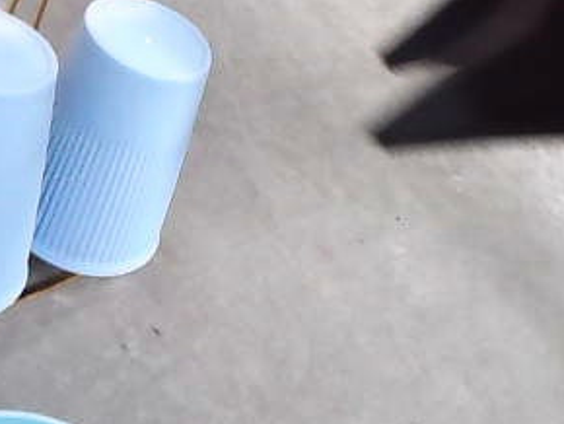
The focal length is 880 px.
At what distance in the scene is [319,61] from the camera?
30.17 inches

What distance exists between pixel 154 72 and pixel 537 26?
14.6cm

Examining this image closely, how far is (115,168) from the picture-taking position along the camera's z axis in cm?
39.6

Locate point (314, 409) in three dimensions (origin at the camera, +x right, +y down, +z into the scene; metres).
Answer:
(0.019, 0.112, 0.497)

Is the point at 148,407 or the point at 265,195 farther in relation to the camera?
the point at 265,195

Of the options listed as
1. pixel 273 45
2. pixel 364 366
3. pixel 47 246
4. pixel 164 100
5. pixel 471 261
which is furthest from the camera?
pixel 273 45

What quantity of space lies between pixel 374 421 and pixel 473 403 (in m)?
0.088

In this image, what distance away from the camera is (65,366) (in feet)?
1.403

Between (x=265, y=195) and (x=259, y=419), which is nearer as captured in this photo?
(x=259, y=419)

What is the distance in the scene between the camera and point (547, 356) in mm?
648

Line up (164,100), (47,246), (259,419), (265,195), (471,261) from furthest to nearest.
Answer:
1. (471,261)
2. (265,195)
3. (259,419)
4. (47,246)
5. (164,100)

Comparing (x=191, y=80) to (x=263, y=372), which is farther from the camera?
(x=263, y=372)

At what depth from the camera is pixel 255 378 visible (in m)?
0.490

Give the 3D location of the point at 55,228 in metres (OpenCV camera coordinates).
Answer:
(-0.107, 0.007, 0.412)

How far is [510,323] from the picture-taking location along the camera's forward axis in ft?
2.144

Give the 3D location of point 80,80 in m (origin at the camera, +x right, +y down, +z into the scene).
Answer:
(-0.085, -0.055, 0.374)

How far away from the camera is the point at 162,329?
47.8 cm

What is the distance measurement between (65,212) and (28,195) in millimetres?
58

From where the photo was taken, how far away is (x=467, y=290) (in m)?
0.653

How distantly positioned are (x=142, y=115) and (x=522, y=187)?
1.632 ft

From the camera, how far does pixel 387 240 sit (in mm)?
645

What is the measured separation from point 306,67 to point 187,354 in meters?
0.343

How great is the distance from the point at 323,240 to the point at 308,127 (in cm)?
11.8
